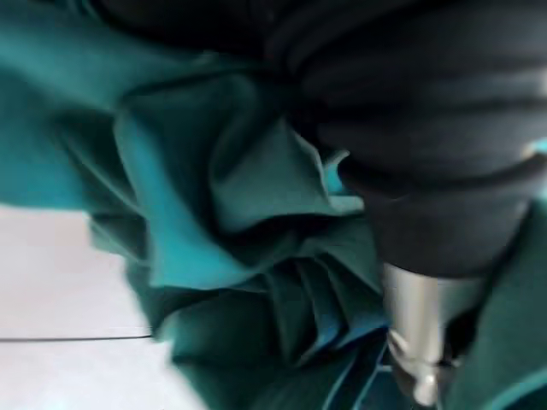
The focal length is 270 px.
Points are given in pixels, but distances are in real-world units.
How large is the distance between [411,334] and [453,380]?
0.049 ft

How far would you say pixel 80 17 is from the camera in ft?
0.21

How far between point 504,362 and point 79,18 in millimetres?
120

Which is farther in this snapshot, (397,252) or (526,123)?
(397,252)

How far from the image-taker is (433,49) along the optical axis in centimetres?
4.3

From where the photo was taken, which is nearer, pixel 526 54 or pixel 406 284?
pixel 526 54

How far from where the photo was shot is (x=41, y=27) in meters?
0.06

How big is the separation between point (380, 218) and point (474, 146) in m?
0.02

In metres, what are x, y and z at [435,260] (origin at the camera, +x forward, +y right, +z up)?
(0.063, 0.037, -0.009)

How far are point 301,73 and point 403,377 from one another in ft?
0.31

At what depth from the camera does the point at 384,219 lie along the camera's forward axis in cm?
6.3

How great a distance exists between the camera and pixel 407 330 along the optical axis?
7.9cm

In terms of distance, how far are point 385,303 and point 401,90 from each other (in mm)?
62

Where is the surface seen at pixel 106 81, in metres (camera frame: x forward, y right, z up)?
(0.073, -0.047, 0.038)

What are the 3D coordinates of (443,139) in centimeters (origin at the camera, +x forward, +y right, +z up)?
(4.9, 3.0, 1.5)

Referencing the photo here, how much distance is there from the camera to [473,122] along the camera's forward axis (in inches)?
1.84

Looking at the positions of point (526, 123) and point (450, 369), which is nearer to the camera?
point (526, 123)

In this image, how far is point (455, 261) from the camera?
0.202ft

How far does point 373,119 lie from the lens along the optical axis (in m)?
0.05

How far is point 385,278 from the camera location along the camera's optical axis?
0.08 meters

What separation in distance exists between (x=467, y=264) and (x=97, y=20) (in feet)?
0.34
